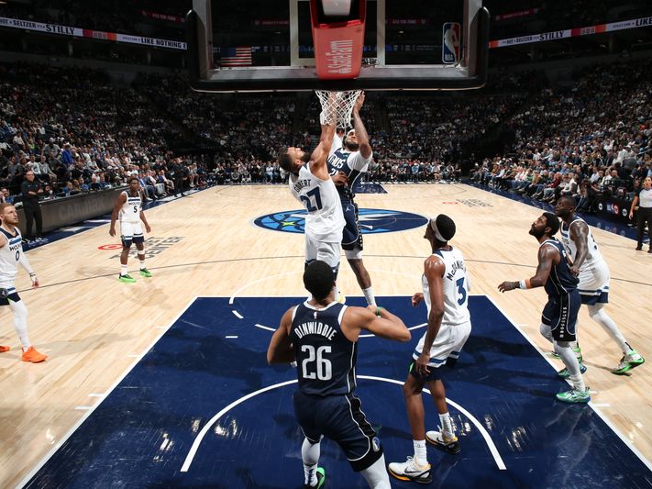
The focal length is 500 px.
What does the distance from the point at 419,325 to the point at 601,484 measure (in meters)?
3.24

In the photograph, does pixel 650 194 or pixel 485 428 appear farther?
pixel 650 194

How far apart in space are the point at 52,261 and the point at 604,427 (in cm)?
1042

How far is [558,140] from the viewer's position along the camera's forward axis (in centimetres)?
2470

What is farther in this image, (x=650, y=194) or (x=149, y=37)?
(x=149, y=37)

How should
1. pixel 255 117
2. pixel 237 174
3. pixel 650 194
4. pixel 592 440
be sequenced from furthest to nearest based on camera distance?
pixel 255 117
pixel 237 174
pixel 650 194
pixel 592 440

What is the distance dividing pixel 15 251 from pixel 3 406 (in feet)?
6.17

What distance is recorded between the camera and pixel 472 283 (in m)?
8.73

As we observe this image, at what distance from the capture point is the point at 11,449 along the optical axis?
420 centimetres

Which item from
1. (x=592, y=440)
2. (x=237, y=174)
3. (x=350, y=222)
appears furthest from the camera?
(x=237, y=174)

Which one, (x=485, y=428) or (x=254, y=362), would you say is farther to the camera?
(x=254, y=362)

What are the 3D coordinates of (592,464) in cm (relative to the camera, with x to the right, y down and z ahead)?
(209, 172, 383)

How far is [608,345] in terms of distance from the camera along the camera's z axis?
6.07m

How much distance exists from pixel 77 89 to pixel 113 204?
57.7 feet

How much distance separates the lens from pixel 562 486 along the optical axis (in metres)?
3.61

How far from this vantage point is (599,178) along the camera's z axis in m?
16.6

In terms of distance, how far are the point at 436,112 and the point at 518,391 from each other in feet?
113

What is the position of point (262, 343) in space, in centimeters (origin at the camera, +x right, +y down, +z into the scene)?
(-79, 123, 621)

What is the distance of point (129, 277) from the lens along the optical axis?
916 cm

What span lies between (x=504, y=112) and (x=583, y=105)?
264 inches

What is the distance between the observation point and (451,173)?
28.9 m

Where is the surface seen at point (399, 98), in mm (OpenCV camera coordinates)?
(5650, -11212, 38058)

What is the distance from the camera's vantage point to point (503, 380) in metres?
5.19
